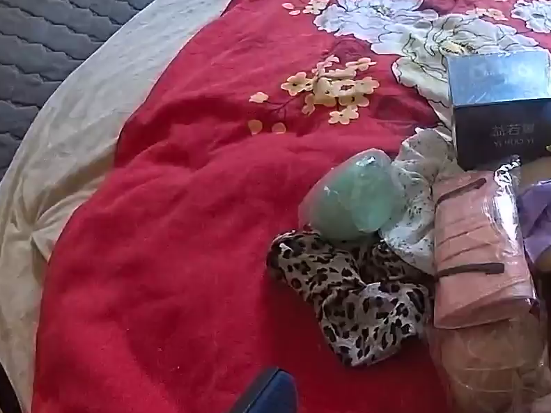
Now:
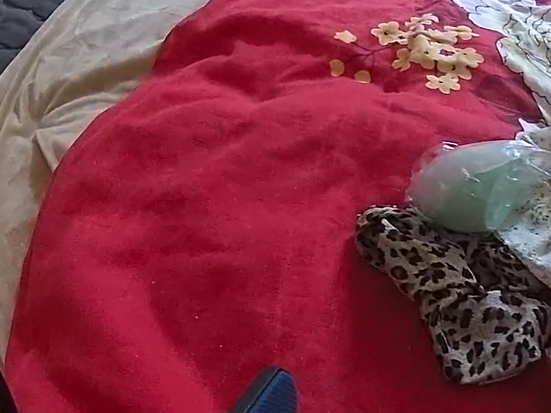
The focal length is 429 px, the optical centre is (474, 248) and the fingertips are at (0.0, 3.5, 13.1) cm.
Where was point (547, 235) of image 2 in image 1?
[418, 225]
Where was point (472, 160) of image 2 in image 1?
[333, 177]
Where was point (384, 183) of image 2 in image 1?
[293, 214]
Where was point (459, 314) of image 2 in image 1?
[345, 308]
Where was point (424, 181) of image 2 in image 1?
[305, 205]
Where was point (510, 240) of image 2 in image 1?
[389, 237]
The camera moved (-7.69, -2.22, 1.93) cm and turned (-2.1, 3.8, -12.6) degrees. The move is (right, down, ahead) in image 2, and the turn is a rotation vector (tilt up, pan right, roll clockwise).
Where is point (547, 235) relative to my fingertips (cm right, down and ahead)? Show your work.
Match in image 1: (418, 225)
Lens distortion: small
With the camera's turn undone = (418, 225) rotated by (2.1, -3.8, 12.6) degrees = (397, 194)
Shift in x = 397 - 547 = -150 px
Pixels from centre = 397 - 474 = -77 px
Depth = (focal length * move right - pixels from centre * move ahead) / shift = (429 * (-7.69) - (-77) * 1.93) / (-150) = (-3299.01 - (-148.61)) / (-150) = -3150.4 / (-150) = 21.0 cm
Right of the camera = (x - centre x) * depth / focal length = (547 - 474) * 21.0 / 429 = 3.6 cm
Down from the camera = (y - centre y) * depth / focal length = (235 - 248) * 21.0 / 429 = -0.6 cm
Offset = (right, down, depth) - fingertips = (3.6, -0.6, 21.0) - (0.0, 3.5, 13.1) = (3.6, -4.1, 7.9) cm
Would closing now pinch that exact spot? no
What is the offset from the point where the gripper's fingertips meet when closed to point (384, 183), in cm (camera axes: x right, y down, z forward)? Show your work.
Match in image 1: (293, 214)
Lens distortion: too large to triangulate
Depth by eye ≈ 23.4 cm
Right of the camera = (x - centre x) * depth / focal length = (384 - 474) * 23.4 / 429 = -4.9 cm
Down from the camera = (y - centre y) * depth / focal length = (183 - 248) * 23.4 / 429 = -3.5 cm
Offset = (right, down, depth) - fingertips = (-4.9, -3.5, 23.4) - (0.0, 3.5, 13.1) = (-4.9, -7.0, 10.3) cm
Would closing now pinch that exact spot? no
